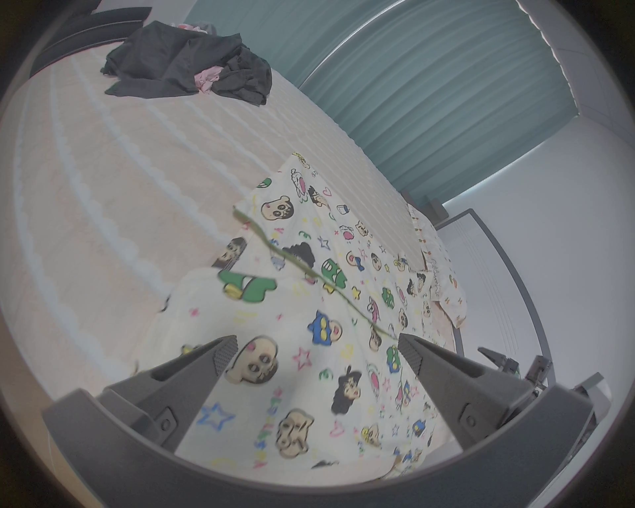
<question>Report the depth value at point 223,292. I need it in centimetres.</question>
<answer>13.4</answer>
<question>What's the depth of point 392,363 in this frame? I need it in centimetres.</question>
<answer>25.6</answer>
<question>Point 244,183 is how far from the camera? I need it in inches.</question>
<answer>8.5</answer>
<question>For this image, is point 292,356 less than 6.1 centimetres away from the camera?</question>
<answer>nope</answer>
